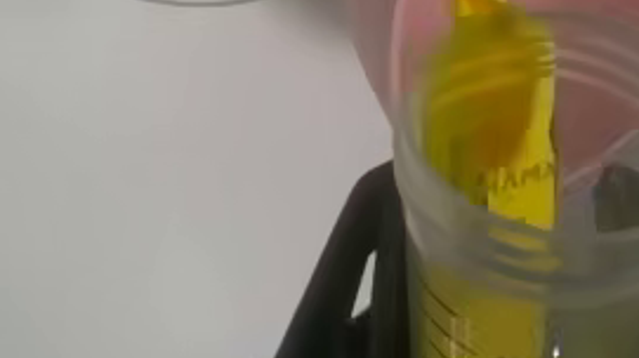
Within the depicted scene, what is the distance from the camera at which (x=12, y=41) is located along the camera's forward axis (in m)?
0.220

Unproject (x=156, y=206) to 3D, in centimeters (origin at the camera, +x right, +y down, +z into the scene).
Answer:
(-5.4, 1.0, 27.6)

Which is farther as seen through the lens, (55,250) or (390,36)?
(55,250)

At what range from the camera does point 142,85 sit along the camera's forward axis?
0.807 feet

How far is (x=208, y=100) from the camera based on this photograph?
26.1cm

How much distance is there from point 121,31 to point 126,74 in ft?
0.046

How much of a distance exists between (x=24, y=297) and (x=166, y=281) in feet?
0.161

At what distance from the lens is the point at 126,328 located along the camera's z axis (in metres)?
0.304

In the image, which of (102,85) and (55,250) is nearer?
(102,85)

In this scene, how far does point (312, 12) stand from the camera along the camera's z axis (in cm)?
25.9

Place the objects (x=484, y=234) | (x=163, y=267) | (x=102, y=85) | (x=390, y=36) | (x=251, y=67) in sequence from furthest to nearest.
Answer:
(x=163, y=267)
(x=251, y=67)
(x=102, y=85)
(x=390, y=36)
(x=484, y=234)

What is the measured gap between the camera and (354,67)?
28.2cm

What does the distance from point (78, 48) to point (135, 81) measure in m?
0.020

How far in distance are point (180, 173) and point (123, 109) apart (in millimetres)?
34

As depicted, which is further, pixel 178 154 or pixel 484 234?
pixel 178 154

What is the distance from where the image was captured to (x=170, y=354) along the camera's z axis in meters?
0.326

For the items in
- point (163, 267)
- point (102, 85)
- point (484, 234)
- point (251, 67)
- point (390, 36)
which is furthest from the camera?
point (163, 267)

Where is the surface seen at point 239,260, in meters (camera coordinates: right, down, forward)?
(-0.031, 0.033, 0.313)

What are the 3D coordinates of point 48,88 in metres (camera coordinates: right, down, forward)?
(-0.075, -0.025, 0.232)

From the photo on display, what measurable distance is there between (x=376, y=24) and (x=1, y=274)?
0.488 ft

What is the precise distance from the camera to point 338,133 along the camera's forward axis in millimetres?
298

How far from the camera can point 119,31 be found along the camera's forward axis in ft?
0.761

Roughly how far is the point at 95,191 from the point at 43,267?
0.032m
